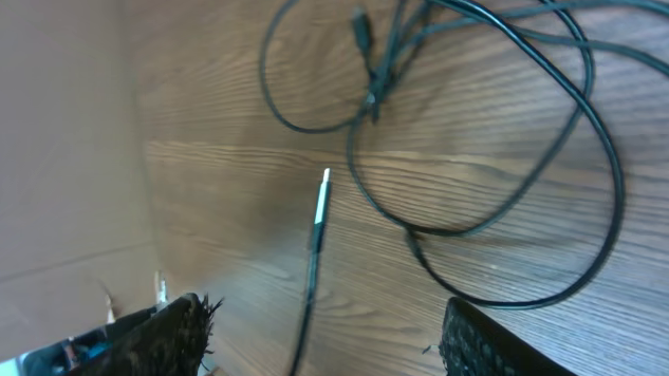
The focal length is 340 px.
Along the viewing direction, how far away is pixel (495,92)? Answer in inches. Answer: 9.7 in
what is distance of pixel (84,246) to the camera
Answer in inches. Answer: 26.3 in
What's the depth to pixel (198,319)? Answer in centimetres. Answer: 8.6 cm
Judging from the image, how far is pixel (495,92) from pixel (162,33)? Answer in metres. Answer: 0.565 m
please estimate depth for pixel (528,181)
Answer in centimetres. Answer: 24.0 cm
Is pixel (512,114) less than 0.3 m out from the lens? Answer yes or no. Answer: yes
